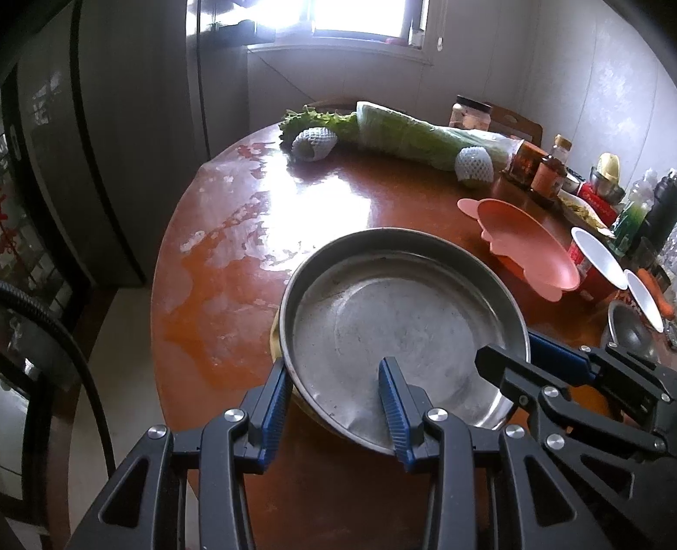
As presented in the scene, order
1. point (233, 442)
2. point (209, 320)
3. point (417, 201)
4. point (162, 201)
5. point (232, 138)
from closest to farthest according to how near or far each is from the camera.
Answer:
point (233, 442) → point (209, 320) → point (417, 201) → point (162, 201) → point (232, 138)

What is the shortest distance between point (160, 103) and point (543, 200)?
100.1 centimetres

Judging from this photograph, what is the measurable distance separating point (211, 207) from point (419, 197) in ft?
0.839

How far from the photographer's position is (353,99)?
1125 mm

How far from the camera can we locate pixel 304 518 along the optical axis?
0.093m

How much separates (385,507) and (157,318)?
0.201m

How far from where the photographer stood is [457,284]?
0.167 m

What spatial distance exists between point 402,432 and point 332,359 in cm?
6.0

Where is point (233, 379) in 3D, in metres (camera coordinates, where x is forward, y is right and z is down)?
(0.146, -0.065, 0.063)

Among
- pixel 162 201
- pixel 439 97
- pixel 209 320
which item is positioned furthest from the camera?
pixel 439 97

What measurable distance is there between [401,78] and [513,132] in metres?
0.640

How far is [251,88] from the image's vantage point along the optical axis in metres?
1.036

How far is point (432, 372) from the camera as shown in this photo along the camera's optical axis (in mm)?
130

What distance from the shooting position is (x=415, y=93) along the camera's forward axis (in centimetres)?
112.0

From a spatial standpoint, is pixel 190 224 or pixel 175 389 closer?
pixel 175 389

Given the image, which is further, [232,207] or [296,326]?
[232,207]

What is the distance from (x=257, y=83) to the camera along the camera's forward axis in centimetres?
102.6

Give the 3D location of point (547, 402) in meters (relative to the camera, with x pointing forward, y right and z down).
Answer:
(0.067, 0.077, 0.045)

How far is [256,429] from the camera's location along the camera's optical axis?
2.70 inches

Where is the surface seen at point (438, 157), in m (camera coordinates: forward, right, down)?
(0.390, 0.165, -0.197)

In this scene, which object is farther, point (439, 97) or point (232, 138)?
point (439, 97)

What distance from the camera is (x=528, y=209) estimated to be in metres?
0.370

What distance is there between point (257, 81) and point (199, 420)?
4.641 feet
